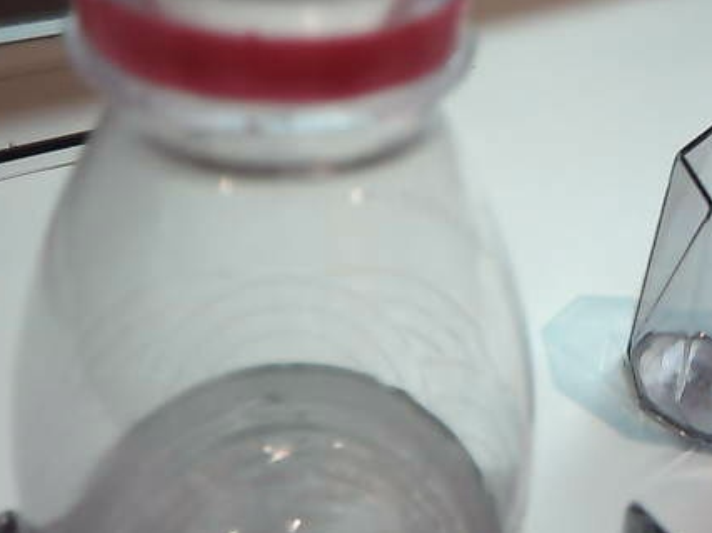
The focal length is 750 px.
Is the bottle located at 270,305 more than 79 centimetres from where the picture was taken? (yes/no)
No.

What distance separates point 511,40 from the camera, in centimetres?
I'd say 56.5 centimetres.

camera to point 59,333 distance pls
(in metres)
Looks like 0.318 metres.

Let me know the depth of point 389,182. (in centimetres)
41.4 centimetres or so.

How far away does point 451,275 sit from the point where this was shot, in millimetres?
Close to 357 millimetres.

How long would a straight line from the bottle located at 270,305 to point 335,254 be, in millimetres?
Close to 47 millimetres.

